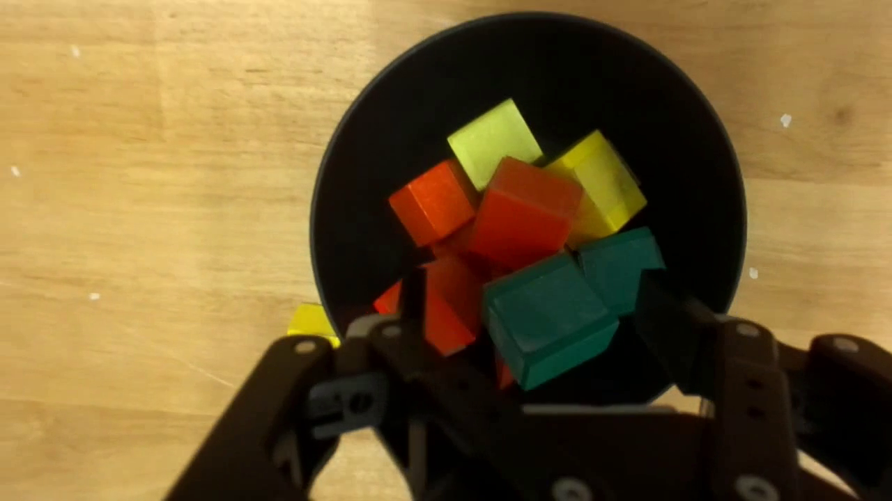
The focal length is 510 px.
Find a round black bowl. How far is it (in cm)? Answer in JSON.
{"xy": [587, 81], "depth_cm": 22.2}
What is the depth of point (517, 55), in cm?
21.5
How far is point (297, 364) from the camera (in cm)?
10.5
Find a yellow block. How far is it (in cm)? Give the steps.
Position in the image: (493, 138)
Opposite edges: (461, 164), (527, 126)
Span in the image = √((527 - 461)² + (164 - 126)²) = 76 px
True span ≈ 3.4 cm
Distance = focal length · true span / span in the image = 510 · 3.4 / 76 = 22.8 cm
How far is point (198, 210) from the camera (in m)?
0.273
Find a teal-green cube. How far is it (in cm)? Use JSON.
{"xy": [562, 332], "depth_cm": 17.6}
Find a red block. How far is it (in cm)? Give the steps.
Position in the image: (531, 199)
Opposite edges: (506, 267), (543, 170)
Span in the image = √((543 - 506)² + (267 - 170)²) = 104 px
True span ≈ 4.3 cm
Distance = focal length · true span / span in the image = 510 · 4.3 / 104 = 21.1 cm
